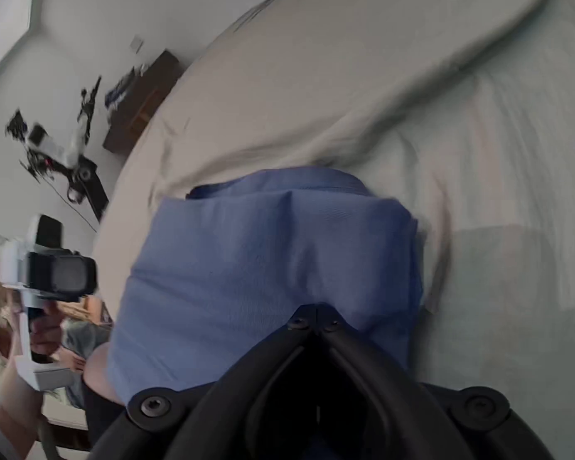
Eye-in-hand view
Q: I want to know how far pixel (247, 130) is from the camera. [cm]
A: 21.6 cm
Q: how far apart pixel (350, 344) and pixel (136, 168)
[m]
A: 0.825 m
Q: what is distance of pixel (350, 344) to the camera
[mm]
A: 73 mm
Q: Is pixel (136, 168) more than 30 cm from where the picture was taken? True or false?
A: True
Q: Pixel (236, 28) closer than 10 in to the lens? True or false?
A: False
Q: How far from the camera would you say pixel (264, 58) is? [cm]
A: 29.3 cm
